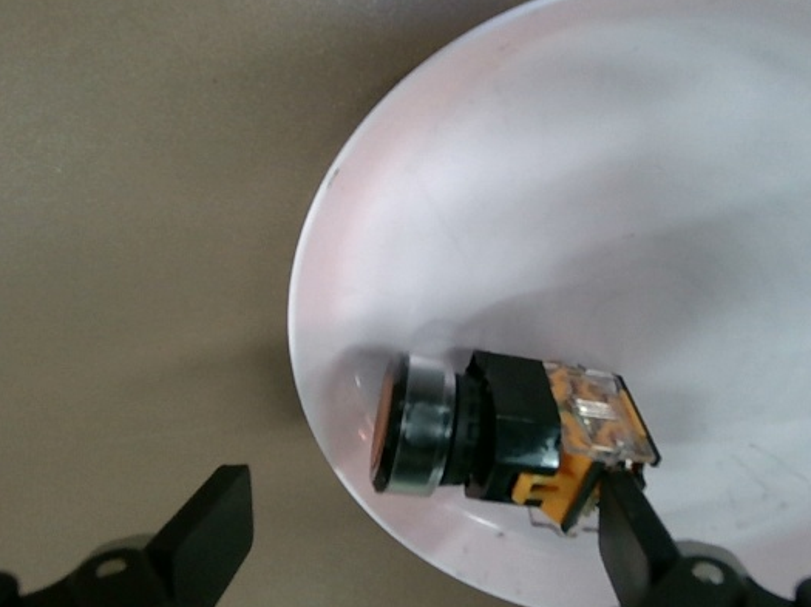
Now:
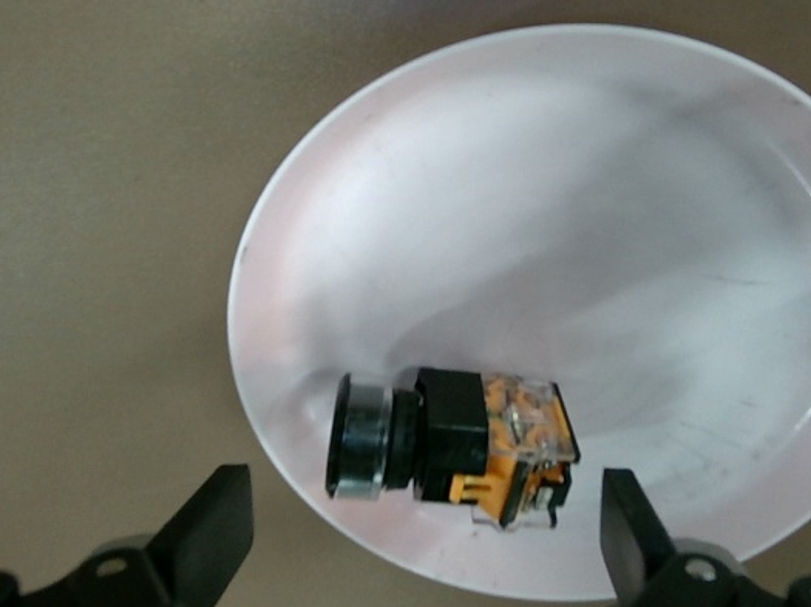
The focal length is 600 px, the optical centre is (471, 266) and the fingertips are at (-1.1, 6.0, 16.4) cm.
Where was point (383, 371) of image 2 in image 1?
[446, 350]
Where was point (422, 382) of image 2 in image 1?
[479, 366]
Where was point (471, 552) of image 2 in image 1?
[498, 552]
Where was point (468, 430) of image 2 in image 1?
[539, 424]
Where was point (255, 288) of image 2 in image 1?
[330, 222]
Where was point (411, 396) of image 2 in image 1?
[470, 381]
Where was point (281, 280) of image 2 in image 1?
[358, 216]
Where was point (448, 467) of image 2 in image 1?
[517, 464]
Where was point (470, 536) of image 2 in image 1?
[497, 535]
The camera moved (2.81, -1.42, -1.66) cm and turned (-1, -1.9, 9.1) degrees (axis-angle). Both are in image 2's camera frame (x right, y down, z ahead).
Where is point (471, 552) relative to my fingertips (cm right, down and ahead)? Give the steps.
Match in image 1: (498, 552)
Lens distortion: small
Corrected for the turn = (498, 552) rotated by (1, 1.9, -9.1) degrees = (561, 531)
Disparity in x = 561 - 471 = 90 px
Pixels from centre = 561 - 471 = 90 px
Depth = (focal length * move right - pixels from centre * move ahead) / disparity = (600 * 2.81 - 90 * (-1.66)) / 90 = (1686 - (-149.4)) / 90 = 1835.4 / 90 = 20.4 cm
Right of the camera = (x - centre x) * depth / focal length = (471 - 471) * 20.4 / 600 = 0.0 cm
Down from the camera = (y - centre y) * depth / focal length = (552 - 266) * 20.4 / 600 = 9.7 cm
Offset = (right, down, depth) - fingertips = (0.0, 9.7, 20.4) - (-1.1, 6.0, 16.4) = (1.1, 3.7, 4.0) cm
Between the fingers? no
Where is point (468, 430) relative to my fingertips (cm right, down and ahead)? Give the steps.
Match in image 1: (539, 424)
Lens distortion: small
Corrected for the turn = (539, 424) rotated by (1, 1.9, -9.1) degrees = (582, 399)
Disparity in x = 582 - 468 = 114 px
Pixels from centre = 582 - 471 = 111 px
Depth = (focal length * move right - pixels from centre * move ahead) / disparity = (600 * 2.81 - 111 * (-1.66)) / 114 = (1686 - (-184.26)) / 114 = 1870.26 / 114 = 16.4 cm
Right of the camera = (x - centre x) * depth / focal length = (468 - 471) * 16.4 / 600 = -0.1 cm
Down from the camera = (y - centre y) * depth / focal length = (430 - 266) * 16.4 / 600 = 4.5 cm
Offset = (right, down, depth) - fingertips = (-0.1, 4.5, 16.4) - (-1.1, 6.0, 16.4) = (1.0, -1.5, 0.0) cm
Between the fingers? maybe
